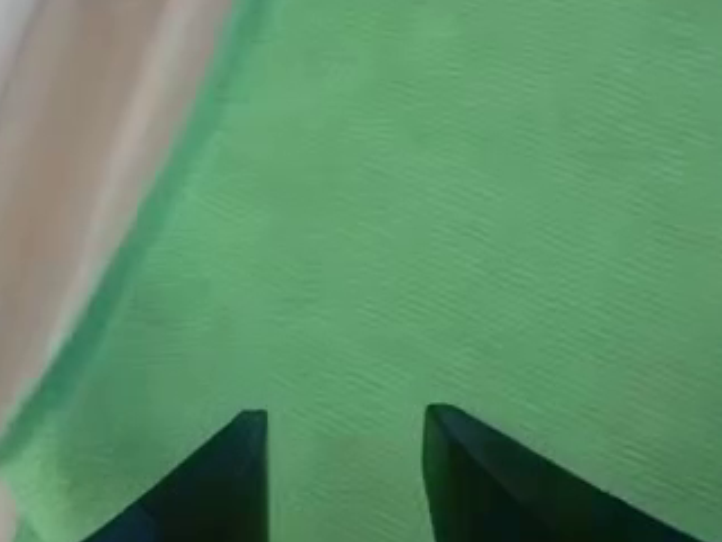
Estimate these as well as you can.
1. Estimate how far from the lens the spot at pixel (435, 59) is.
0.160 m.
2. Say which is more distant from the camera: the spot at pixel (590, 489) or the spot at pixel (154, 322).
The spot at pixel (154, 322).
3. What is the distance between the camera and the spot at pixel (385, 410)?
0.146 m.
